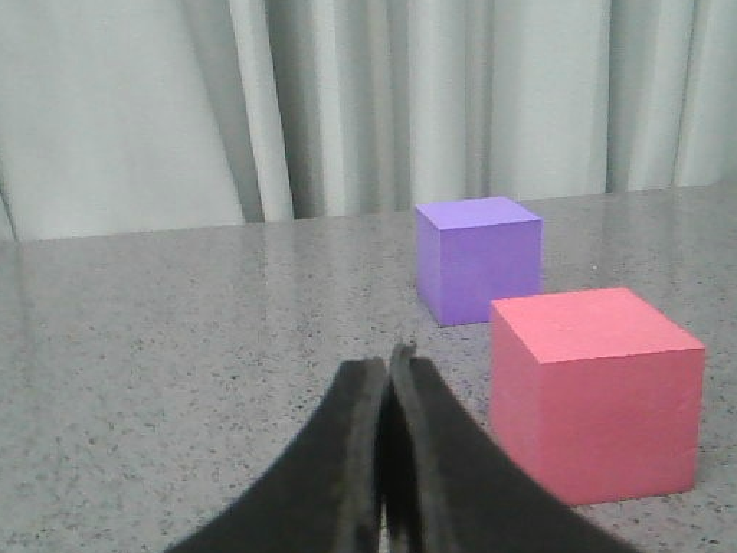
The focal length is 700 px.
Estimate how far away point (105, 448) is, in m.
0.306
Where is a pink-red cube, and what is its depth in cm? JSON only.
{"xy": [595, 375], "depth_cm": 24.2}
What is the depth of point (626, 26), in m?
0.664
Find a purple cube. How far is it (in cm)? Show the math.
Location: (480, 245)
Edge pixels: (417, 262), (541, 259)
Size in the image = √((541 − 417)² + (262 − 259)²) = 124 px
Real size ≈ 7.6 cm
Depth = focal length × real size ÷ size in the image = 700 × 7.6 ÷ 124 = 42.9 cm
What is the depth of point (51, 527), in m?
0.258
